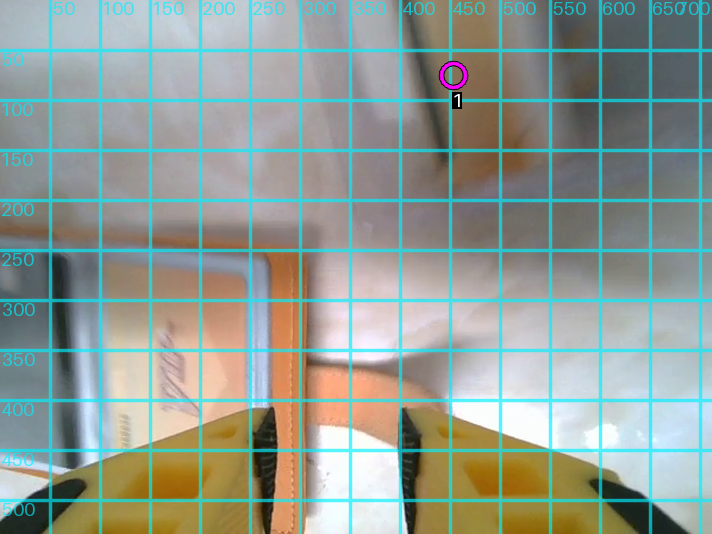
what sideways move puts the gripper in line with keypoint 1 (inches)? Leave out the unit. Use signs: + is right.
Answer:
1.3
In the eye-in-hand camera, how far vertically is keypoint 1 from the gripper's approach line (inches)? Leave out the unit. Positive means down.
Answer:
-2.4
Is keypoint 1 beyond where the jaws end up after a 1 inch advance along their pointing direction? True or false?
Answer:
True.
